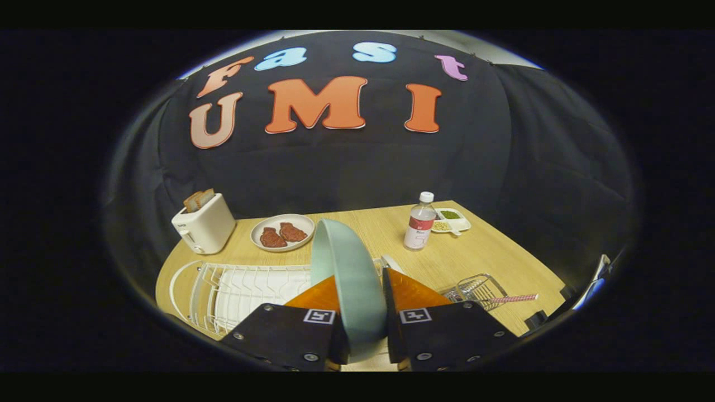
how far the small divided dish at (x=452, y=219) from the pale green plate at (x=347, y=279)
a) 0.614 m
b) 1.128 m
a
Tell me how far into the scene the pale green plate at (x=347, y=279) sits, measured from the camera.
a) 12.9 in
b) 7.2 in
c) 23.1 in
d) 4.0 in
d
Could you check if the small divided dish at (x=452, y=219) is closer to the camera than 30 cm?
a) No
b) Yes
a
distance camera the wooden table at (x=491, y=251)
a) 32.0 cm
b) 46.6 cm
b
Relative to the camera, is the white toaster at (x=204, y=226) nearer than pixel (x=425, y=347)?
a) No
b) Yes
a
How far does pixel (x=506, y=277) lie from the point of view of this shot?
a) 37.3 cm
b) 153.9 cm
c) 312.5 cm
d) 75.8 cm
a
